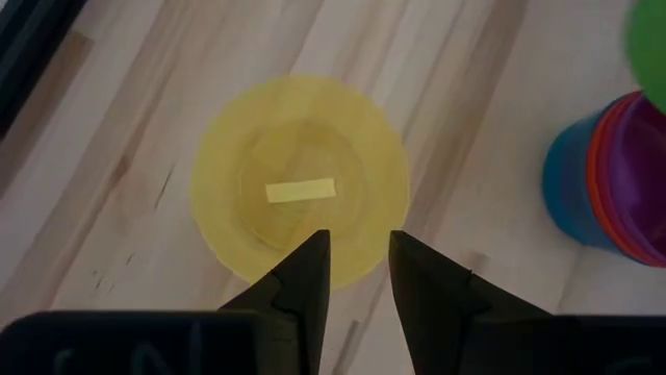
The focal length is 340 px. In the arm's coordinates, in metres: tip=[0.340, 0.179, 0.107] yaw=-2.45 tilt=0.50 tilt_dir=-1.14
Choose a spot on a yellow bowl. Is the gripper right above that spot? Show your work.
Yellow bowl: pixel (302, 174)
Where the gripper would land: (327, 243)
Offset right in the image ≈ -0.017 m
Offset up in the image ≈ 0.044 m
Image right, in the arm's axes = (cos(yaw), sin(yaw)) = (cos(-2.45), sin(-2.45)) = (-0.770, -0.638)
Image up, in the arm's axes = (-sin(yaw), cos(yaw)) = (0.638, -0.770)
Move = offset right × image right + offset up × image up = -0.017 × (-0.770, -0.638) + 0.044 × (0.638, -0.770) = (0.041, -0.023) m
Target = tip + move = (0.340, 0.179) + (0.041, -0.023) = (0.381, 0.156) m
Length of the move = √(0.041² + (-0.023)²) = 0.047 m
Lined up (within 0.02 m)? 0.047 ≥ 0.02, so no
